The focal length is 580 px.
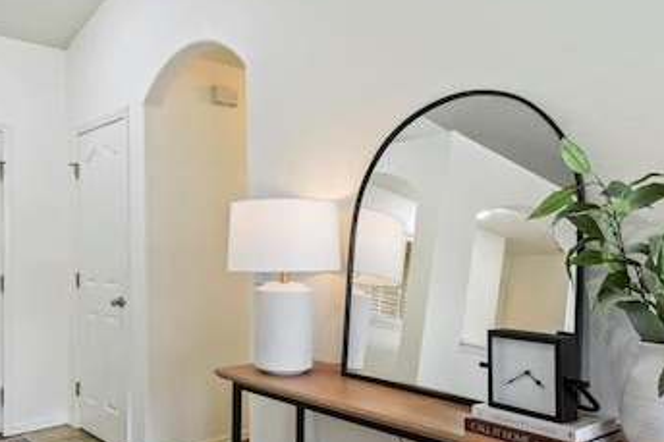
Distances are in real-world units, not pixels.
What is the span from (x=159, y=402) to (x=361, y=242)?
1.79m

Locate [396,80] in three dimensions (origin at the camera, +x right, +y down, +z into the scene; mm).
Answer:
(203, -461, 2002)

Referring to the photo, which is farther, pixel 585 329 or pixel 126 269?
pixel 126 269

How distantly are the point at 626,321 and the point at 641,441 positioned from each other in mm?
339

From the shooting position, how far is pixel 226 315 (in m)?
3.48

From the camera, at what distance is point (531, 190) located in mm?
1652

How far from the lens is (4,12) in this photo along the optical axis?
134 inches

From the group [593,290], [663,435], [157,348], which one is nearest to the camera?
[663,435]

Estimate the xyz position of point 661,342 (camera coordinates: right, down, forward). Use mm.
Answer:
(645, 246, 1216)

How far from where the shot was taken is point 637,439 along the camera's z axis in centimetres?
123

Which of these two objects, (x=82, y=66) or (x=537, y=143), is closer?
(x=537, y=143)

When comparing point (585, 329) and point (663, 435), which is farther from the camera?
point (585, 329)

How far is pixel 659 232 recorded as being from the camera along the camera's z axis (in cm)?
145

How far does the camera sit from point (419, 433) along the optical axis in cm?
143

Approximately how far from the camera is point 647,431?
3.96ft

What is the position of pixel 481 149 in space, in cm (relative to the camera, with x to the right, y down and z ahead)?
(43, -20, 177)

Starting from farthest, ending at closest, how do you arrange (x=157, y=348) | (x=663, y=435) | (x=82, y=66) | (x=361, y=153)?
(x=82, y=66) > (x=157, y=348) > (x=361, y=153) > (x=663, y=435)

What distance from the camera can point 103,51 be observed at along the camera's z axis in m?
3.51

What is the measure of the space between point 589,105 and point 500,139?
23 cm

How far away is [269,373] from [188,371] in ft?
4.91

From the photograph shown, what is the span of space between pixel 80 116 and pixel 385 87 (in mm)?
2506

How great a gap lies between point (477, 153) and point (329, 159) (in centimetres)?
62

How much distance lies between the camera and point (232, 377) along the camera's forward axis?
195cm
